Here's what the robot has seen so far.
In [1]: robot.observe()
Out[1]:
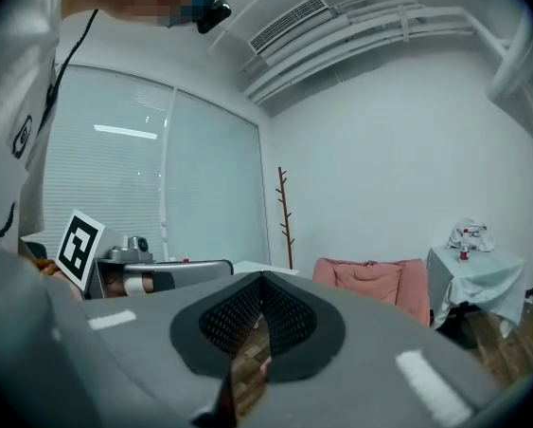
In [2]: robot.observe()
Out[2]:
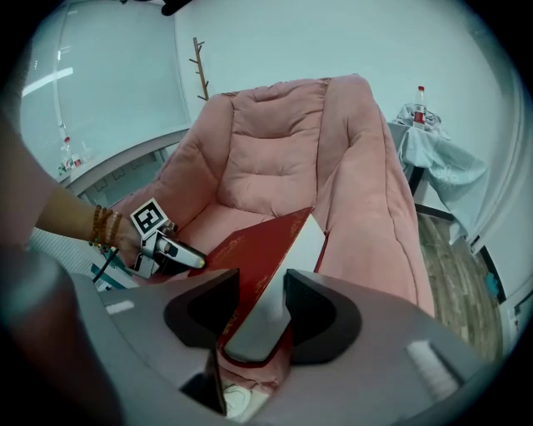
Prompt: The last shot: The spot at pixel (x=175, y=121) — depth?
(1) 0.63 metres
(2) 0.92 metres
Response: (2)

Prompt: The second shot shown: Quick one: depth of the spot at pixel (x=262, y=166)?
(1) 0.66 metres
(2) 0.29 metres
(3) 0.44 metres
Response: (3)

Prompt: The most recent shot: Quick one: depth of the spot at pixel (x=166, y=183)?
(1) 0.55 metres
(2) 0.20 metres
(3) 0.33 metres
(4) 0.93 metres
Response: (3)

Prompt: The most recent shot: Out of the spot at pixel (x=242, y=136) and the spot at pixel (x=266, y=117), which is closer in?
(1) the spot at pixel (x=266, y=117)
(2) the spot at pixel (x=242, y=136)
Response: (1)

